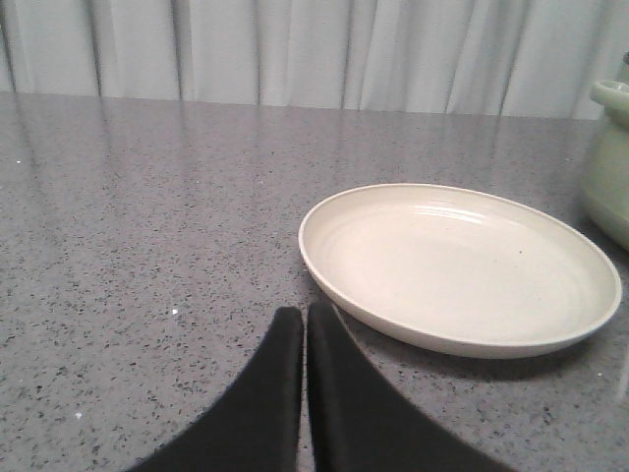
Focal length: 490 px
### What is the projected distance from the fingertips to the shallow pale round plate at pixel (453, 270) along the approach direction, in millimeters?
190 millimeters

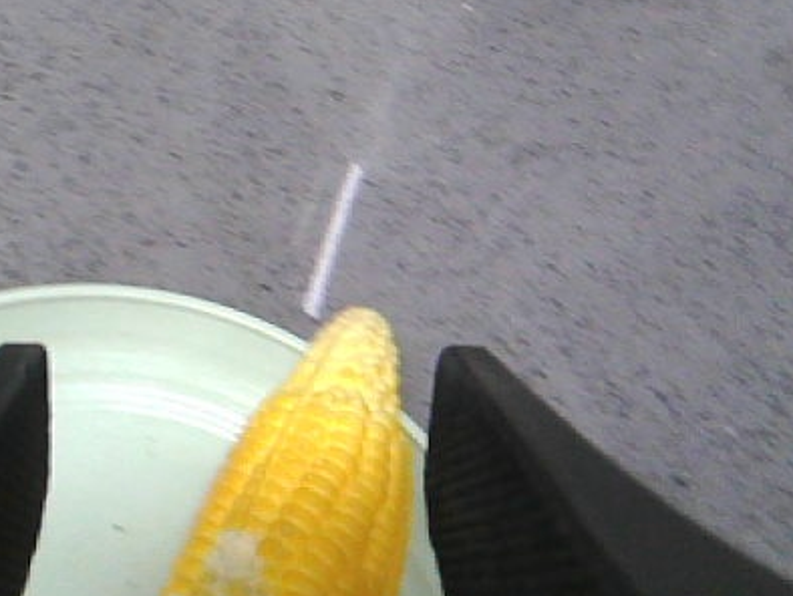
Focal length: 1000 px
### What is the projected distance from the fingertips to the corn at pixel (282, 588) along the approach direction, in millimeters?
34 millimeters

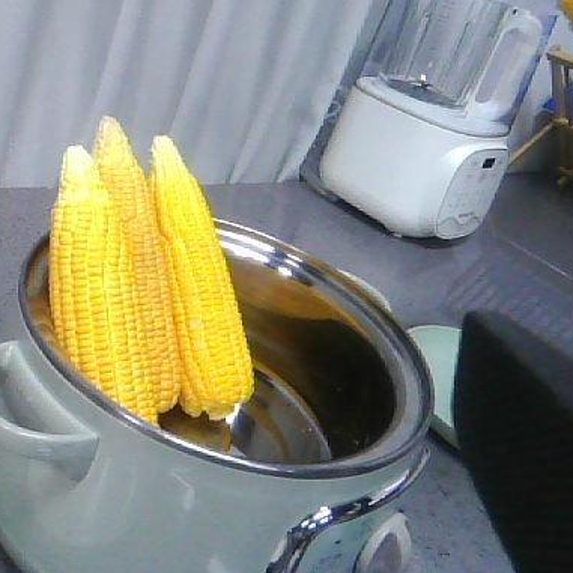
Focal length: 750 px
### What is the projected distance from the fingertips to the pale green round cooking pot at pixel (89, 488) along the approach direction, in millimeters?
151 millimeters

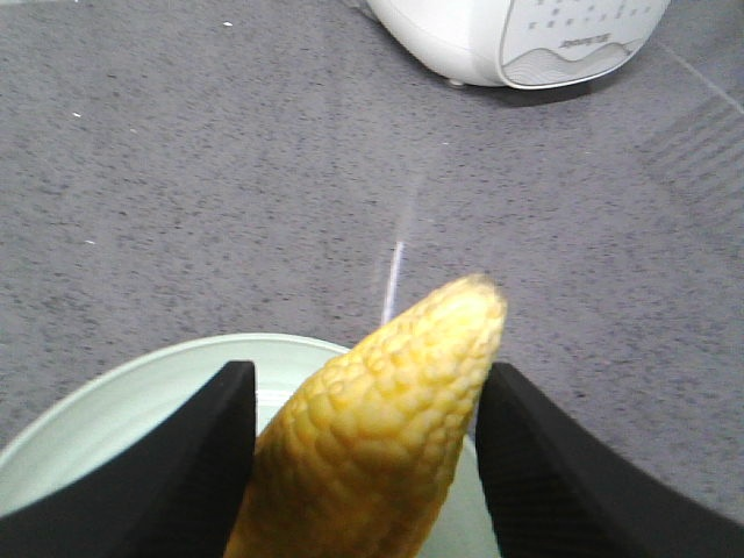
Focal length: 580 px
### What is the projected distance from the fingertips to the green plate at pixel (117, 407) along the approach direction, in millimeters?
89 millimeters

